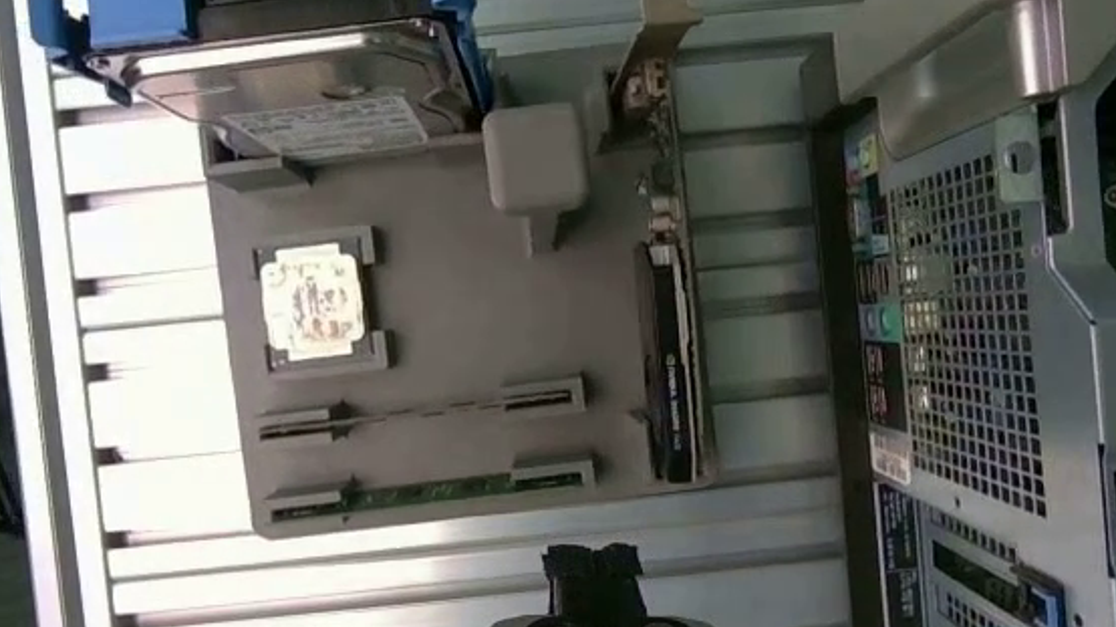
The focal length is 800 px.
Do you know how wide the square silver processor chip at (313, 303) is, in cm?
About 4 centimeters, judging by the image.
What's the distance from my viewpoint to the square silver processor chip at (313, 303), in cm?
About 35 centimeters.
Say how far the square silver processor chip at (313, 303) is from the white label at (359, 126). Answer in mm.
I'd say 89 millimeters.
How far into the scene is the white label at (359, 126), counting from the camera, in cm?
30 centimeters, roughly.
